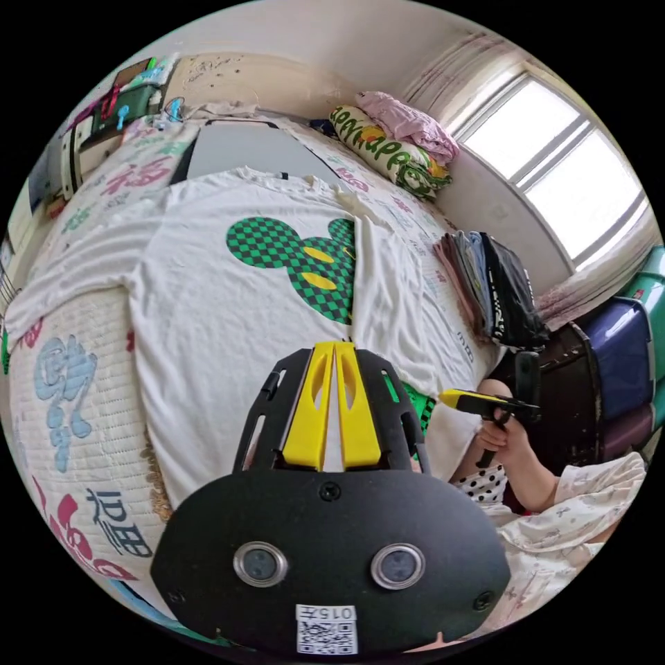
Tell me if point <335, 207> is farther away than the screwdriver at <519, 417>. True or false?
I don't see a screwdriver.
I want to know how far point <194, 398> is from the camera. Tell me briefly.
The camera is separated from point <194, 398> by 224 mm.
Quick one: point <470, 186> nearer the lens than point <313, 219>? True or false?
False
